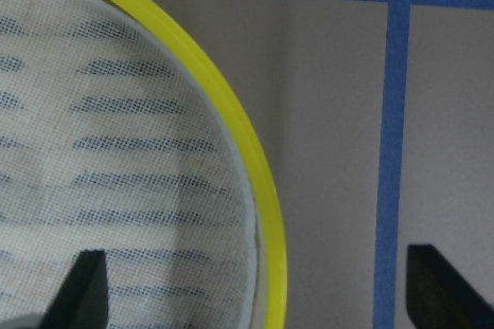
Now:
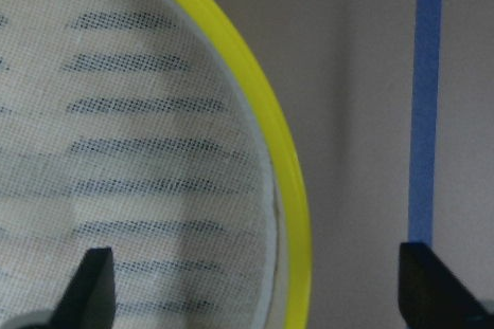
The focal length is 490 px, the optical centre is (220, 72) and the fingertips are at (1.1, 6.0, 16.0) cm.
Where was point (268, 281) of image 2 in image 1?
[248, 306]
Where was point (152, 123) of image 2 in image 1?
[149, 160]
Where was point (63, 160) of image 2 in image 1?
[67, 191]
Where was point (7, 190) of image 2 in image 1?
[15, 218]
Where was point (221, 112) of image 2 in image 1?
[211, 152]
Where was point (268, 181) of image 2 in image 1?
[251, 215]
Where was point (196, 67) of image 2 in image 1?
[191, 111]
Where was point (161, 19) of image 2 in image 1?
[161, 69]
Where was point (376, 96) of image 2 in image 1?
[348, 141]
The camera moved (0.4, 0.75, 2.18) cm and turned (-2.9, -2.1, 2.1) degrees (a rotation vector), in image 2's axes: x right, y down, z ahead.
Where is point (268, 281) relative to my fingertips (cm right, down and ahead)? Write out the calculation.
Same point in image 1: (248, 306)
Lens distortion: small
Corrected for the turn = (248, 306) rotated by (2.9, 2.1, -2.1) degrees = (273, 275)
Parallax in y = 275 - 281 = -6 px, too small to triangulate
Depth by eye ≈ 15.9 cm
Right of the camera = (x - centre x) · depth / focal length = (268 - 220) · 15.9 / 490 = 1.6 cm
Down from the camera = (y - centre y) · depth / focal length = (281 - 72) · 15.9 / 490 = 6.8 cm
Offset = (right, down, depth) - fingertips = (1.6, 6.8, 15.9) - (1.1, 6.0, 16.0) = (0.5, 0.8, -0.1) cm
Would the fingertips close on that exact spot? yes
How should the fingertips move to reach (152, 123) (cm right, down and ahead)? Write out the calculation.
Same point in image 1: (149, 160)
Lens distortion: small
Corrected for the turn = (149, 160) rotated by (2.9, 2.1, -2.1) degrees = (171, 136)
Parallax in x = 171 - 152 = 19 px
Pixels from centre = 171 - 220 = -49 px
Depth = (focal length · move right - pixels from centre · move ahead) / parallax = (490 · 0.4 - (-49) · 2.18) / 19 = (196 - (-106.82)) / 19 = 302.82 / 19 = 15.9 cm
Right of the camera = (x - centre x) · depth / focal length = (152 - 220) · 15.9 / 490 = -2.2 cm
Down from the camera = (y - centre y) · depth / focal length = (123 - 72) · 15.9 / 490 = 1.7 cm
Offset = (right, down, depth) - fingertips = (-2.2, 1.7, 15.9) - (1.1, 6.0, 16.0) = (-3.3, -4.3, -0.1) cm
Would the fingertips close on that exact spot? no
